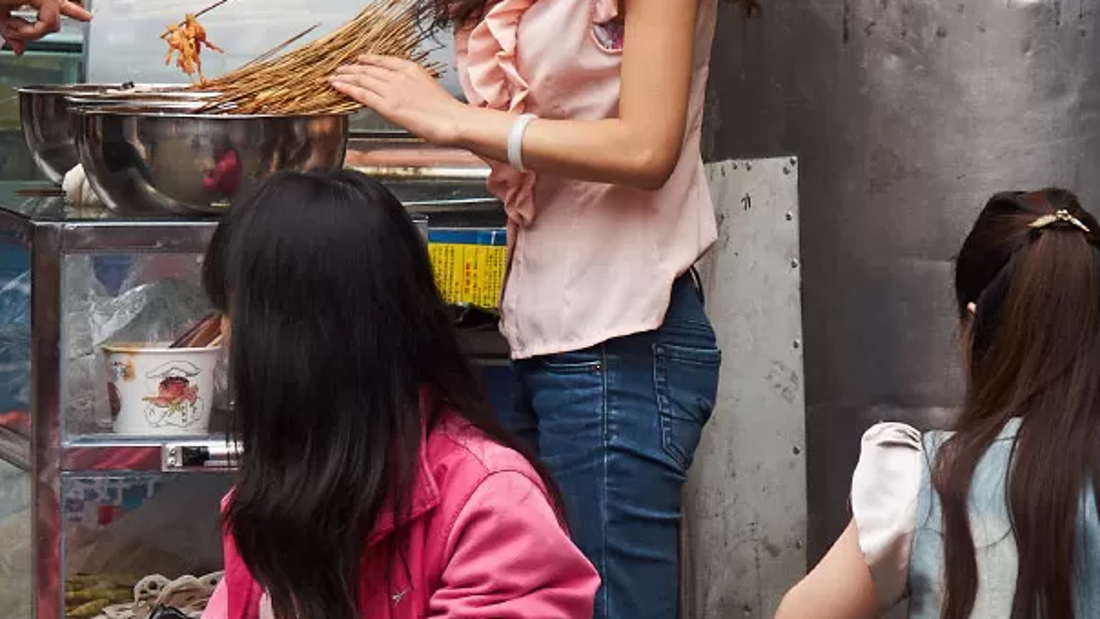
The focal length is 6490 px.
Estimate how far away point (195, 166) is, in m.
8.008
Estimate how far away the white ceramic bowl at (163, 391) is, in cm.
786.7
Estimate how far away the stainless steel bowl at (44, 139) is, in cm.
843.7
